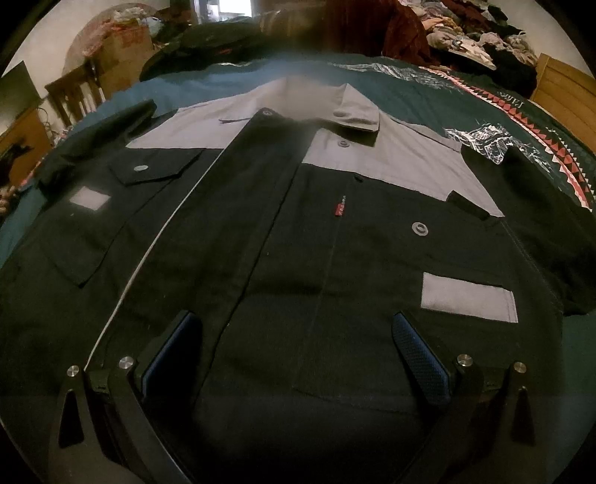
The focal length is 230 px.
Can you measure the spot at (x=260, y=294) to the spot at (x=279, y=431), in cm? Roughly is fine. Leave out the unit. 7
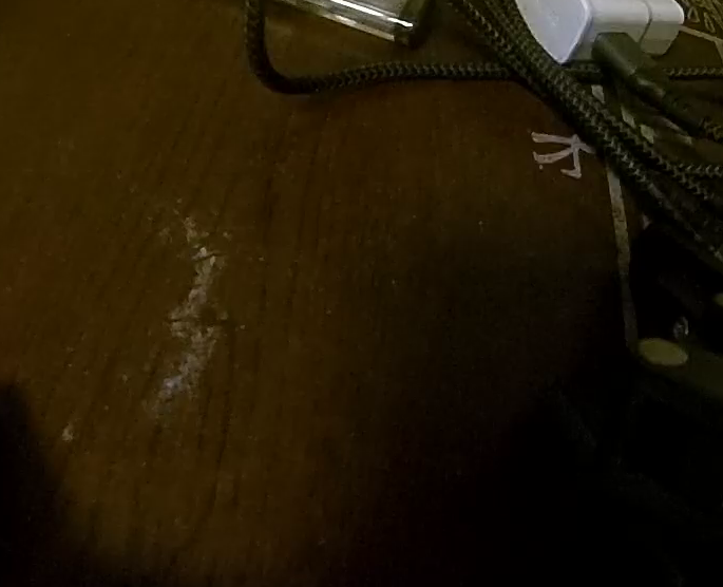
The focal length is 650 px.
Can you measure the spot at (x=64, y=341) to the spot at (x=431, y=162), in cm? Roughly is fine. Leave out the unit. 11
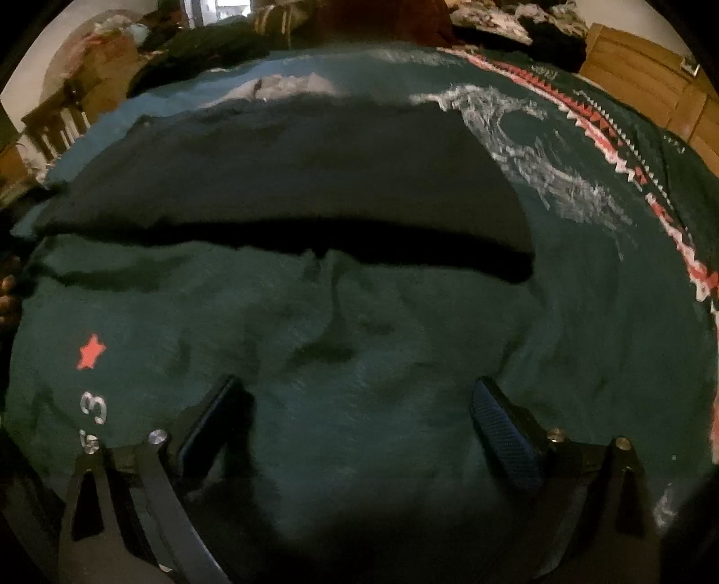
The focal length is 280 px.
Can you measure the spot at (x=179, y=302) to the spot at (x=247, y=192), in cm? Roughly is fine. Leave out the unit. 8
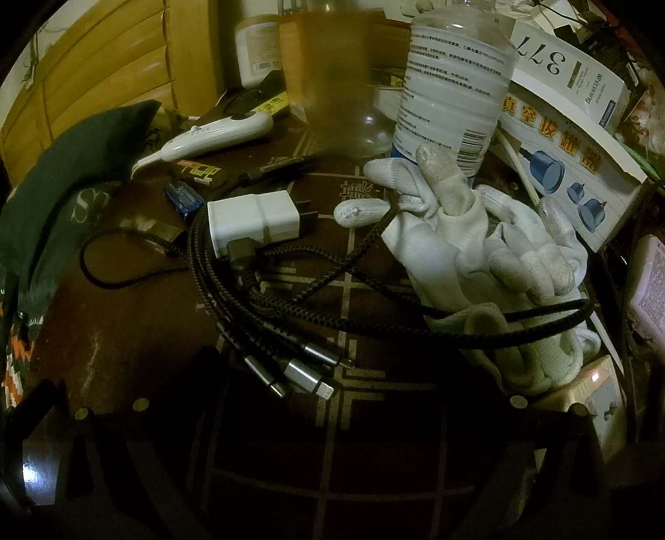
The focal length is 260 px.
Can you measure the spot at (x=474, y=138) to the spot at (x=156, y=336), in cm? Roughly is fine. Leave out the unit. 20
